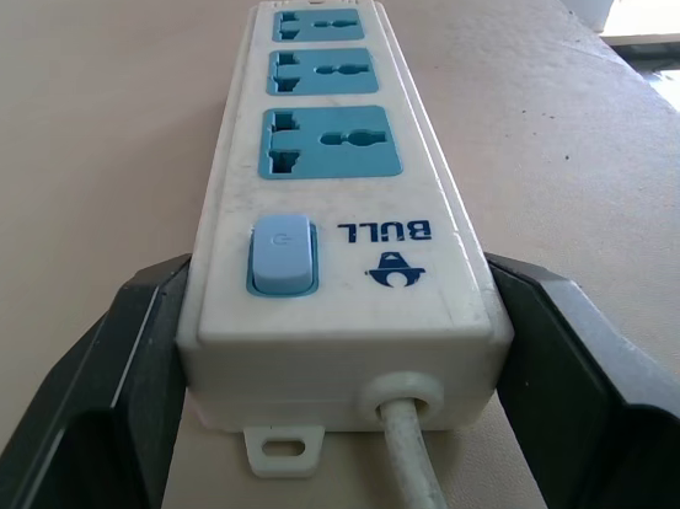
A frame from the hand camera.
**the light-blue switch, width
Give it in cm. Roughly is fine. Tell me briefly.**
Maybe 1cm.

